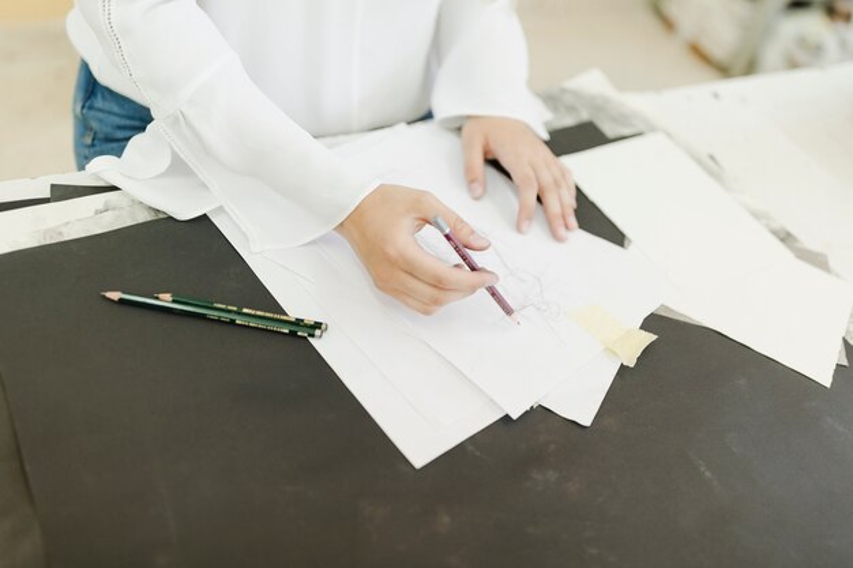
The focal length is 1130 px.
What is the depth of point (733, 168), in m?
1.125
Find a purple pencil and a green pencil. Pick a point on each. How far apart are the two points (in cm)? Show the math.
Purple pencil: pixel (472, 264), depth ≈ 87.1 cm
Green pencil: pixel (213, 313), depth ≈ 83.7 cm
Gap across the image ≈ 19.7 cm
Depth gap = 87.1 - 83.7 = 3.4 cm
Distance = √(gap across the image² + depth gap²) = √(19.7² + 3.4²) = 20.0 cm
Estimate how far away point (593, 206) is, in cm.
102.1
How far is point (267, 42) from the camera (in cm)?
100.4
